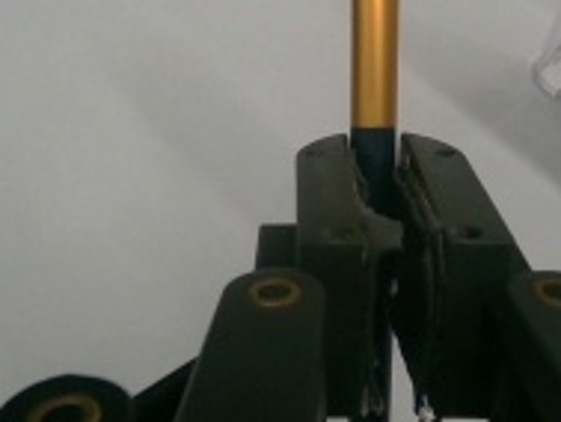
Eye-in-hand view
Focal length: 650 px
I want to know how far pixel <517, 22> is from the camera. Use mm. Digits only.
218

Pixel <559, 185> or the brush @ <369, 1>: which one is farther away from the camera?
pixel <559, 185>

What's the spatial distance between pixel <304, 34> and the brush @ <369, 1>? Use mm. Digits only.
138

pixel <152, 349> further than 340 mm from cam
No

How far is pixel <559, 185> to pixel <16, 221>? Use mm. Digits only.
174

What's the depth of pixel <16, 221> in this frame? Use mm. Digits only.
215

